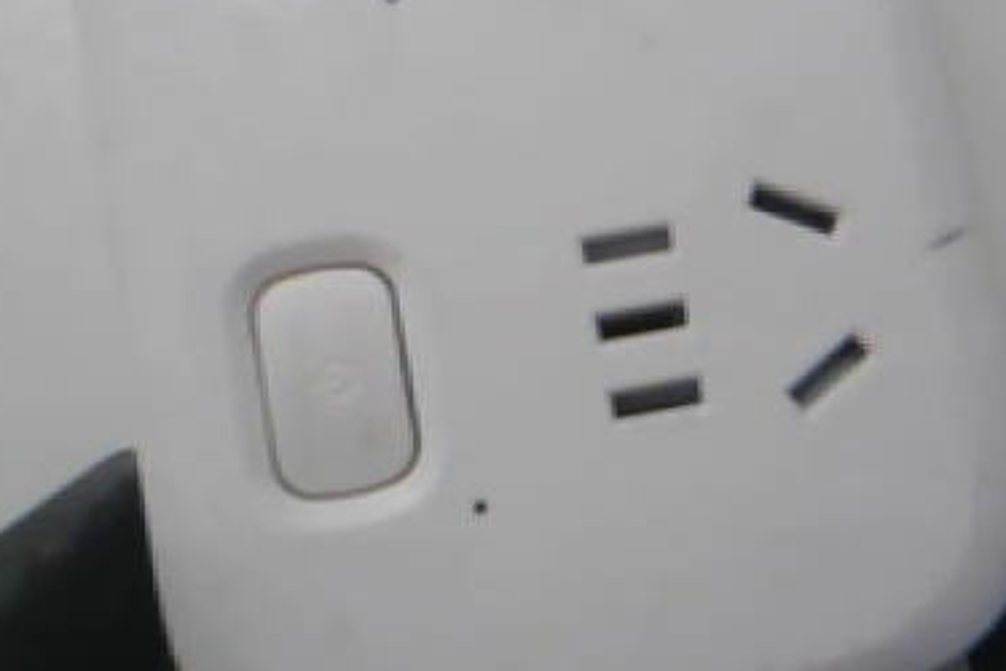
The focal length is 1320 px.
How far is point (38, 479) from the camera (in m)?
0.131
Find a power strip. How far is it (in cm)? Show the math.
Position in the image: (578, 430)
Endpoints: (118, 245), (947, 127)
Span in pixels = sqrt((947 - 118)**2 + (245 - 127)**2) = 837 px
Real span ~ 6.7 cm
Depth = focal length * real span / span in pixels = 1320 * 6.7 / 837 = 10.6 cm
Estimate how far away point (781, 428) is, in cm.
10.2
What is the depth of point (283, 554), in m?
0.098
